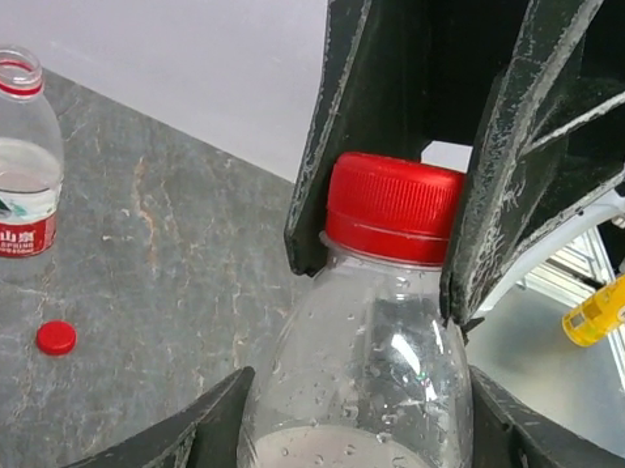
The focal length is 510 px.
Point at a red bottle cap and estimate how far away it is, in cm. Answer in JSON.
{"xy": [56, 337], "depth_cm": 46.3}
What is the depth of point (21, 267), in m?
0.467
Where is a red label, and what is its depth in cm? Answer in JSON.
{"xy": [4, 239], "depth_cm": 43.0}
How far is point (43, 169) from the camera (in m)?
0.394
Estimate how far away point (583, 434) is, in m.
0.766
